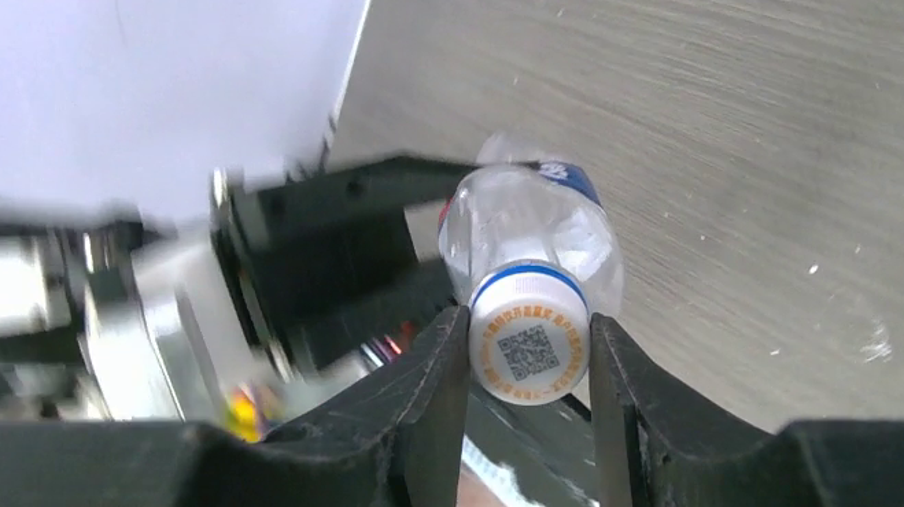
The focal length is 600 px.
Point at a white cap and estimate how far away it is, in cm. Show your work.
Location: (531, 315)
Opposite edges: (529, 263), (529, 404)
Apparent size = 404 - 263 = 141 px
Actual size ≈ 3.5 cm
Distance from the camera = focal length * actual size / apparent size = 600 * 3.5 / 141 = 14.9 cm
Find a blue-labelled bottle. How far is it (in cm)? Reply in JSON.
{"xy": [527, 240], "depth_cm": 17.7}
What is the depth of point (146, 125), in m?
0.67
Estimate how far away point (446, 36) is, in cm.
61.7
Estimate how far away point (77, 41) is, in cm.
59.2
